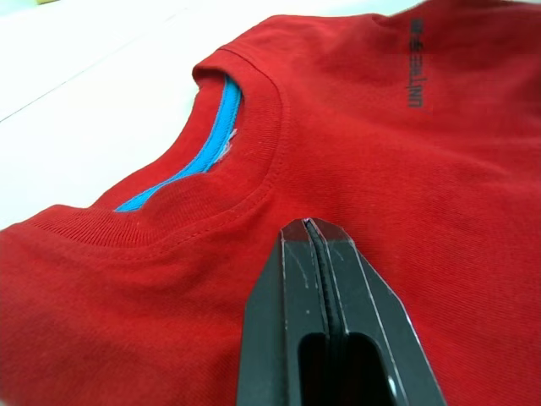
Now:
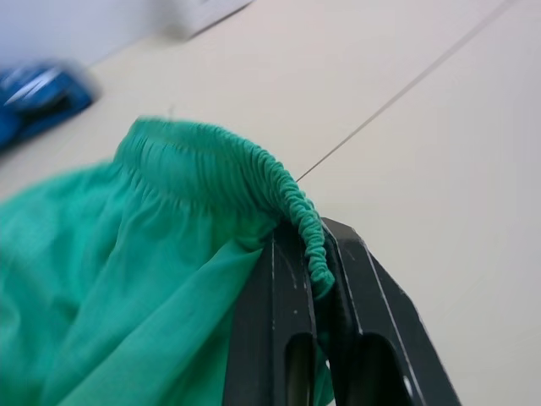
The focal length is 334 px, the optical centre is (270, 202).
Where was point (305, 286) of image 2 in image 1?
on the gripper
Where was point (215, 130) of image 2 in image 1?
out of view
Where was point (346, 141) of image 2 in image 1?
out of view
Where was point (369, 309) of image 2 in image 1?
on the gripper
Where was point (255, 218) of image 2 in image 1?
moved
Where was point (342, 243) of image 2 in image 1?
on the gripper
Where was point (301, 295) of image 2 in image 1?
on the gripper
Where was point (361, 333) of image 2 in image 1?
on the gripper
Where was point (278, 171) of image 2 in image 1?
moved
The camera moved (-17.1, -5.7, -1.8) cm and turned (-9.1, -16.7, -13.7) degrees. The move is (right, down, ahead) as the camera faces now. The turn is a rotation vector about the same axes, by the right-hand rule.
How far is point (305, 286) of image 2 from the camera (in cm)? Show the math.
Same point in image 1: it moves with the camera, so can't triangulate
Estimated depth: about 6.3 cm
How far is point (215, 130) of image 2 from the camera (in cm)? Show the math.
Same point in image 1: out of view, so can't triangulate
Estimated depth: about 10.2 cm
